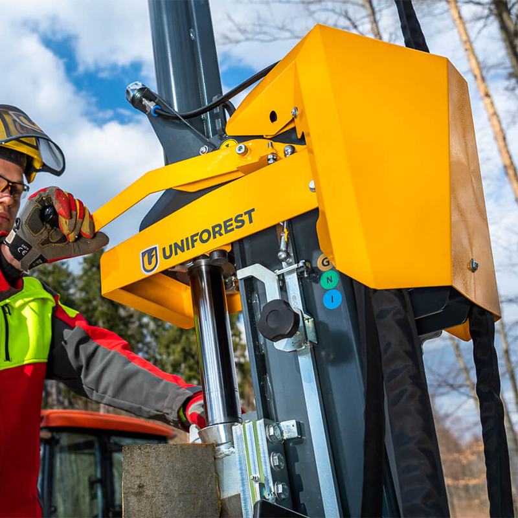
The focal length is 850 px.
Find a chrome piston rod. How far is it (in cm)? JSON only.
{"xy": [213, 343], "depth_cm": 145.5}
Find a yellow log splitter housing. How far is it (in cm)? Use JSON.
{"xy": [349, 164], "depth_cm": 119.1}
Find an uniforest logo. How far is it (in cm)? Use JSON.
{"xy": [193, 241], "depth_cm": 142.4}
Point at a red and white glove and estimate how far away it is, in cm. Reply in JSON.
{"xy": [49, 236], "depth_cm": 167.6}
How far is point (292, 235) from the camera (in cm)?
136.8
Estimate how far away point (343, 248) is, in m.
1.187
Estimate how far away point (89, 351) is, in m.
1.853
